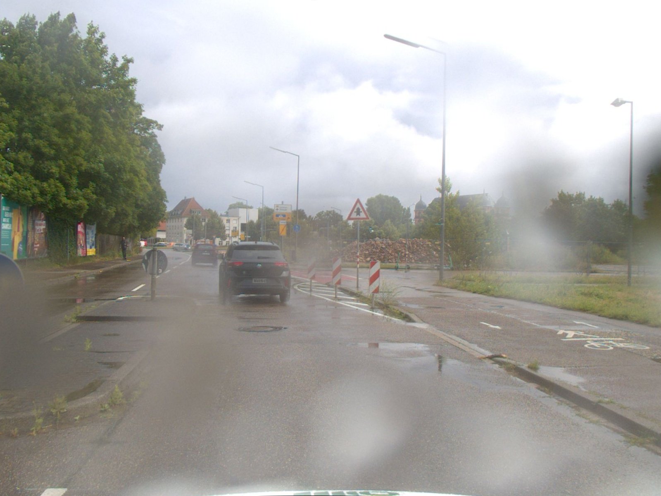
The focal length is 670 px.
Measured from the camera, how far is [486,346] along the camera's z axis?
33.2ft

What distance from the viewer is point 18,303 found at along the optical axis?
19.3ft

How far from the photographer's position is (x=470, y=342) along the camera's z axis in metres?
10.4

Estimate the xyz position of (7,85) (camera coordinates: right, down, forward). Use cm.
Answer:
(-1385, -664, 2820)

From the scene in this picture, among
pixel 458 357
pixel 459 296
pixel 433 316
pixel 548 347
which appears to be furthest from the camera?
pixel 459 296

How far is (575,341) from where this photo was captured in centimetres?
1022

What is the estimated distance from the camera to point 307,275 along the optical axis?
881 inches

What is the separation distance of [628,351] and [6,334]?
25.6ft

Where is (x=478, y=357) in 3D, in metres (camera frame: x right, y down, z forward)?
(2.01, 1.42, 9.16)

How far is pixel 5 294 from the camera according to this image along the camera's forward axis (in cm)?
586

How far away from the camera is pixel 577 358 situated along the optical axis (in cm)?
863

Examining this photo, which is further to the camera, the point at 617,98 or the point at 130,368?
the point at 617,98

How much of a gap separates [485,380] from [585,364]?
153 cm

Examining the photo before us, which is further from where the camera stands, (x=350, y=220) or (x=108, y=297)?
(x=350, y=220)

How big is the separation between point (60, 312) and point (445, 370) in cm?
446

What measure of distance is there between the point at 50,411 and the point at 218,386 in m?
1.84

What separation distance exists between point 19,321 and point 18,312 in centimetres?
19

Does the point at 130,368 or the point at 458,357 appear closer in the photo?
the point at 130,368

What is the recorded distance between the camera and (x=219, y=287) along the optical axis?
16.4m

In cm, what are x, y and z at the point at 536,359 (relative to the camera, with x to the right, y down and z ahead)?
(256, 132, 837)

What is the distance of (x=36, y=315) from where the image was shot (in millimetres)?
6187

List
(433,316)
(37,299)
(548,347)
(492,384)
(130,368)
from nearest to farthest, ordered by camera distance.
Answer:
(37,299), (130,368), (492,384), (548,347), (433,316)

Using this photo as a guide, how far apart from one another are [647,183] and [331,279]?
21.2 meters
